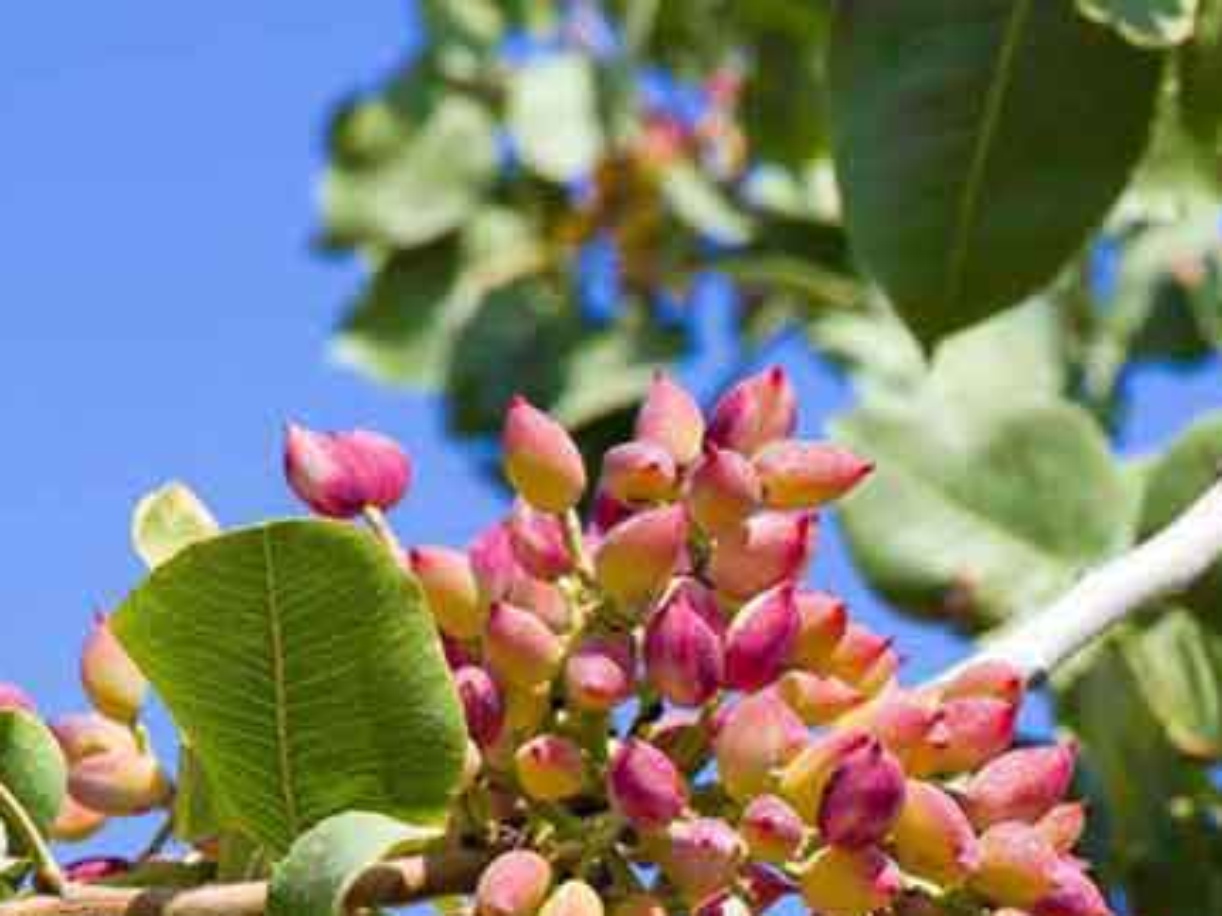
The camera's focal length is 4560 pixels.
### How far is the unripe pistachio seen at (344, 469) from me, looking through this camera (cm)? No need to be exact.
79 cm

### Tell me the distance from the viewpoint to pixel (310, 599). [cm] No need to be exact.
75 cm

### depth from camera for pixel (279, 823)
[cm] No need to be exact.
77 cm

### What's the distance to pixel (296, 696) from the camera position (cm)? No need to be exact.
76 cm

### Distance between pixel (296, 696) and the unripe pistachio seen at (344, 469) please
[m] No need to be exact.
0.05 m

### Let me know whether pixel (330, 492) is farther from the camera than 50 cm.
yes

